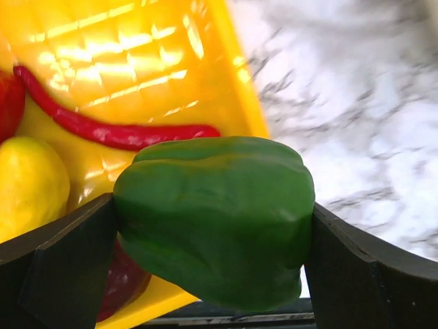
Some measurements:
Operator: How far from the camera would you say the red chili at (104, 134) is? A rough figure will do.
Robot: 233 mm.
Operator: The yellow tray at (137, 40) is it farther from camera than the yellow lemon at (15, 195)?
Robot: Yes.
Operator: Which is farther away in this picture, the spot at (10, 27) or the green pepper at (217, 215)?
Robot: The spot at (10, 27).
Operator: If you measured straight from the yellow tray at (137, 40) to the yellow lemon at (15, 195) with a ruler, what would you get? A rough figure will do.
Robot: 140 mm.
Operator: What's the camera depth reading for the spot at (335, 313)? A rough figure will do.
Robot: 98 mm.
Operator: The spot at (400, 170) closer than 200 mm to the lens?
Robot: No.
